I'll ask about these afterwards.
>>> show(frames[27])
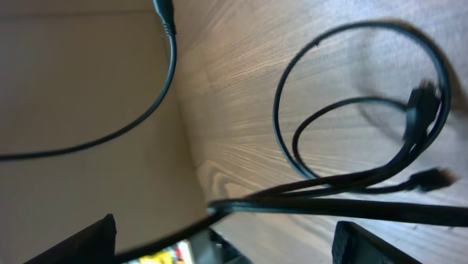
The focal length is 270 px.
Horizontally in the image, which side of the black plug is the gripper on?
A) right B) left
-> B
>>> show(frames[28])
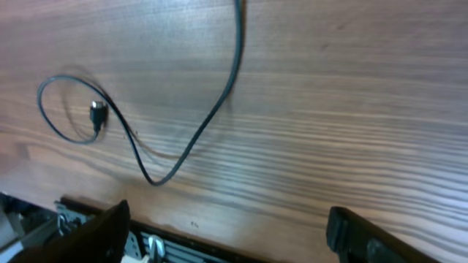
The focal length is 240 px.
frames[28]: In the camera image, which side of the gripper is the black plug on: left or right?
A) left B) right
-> A
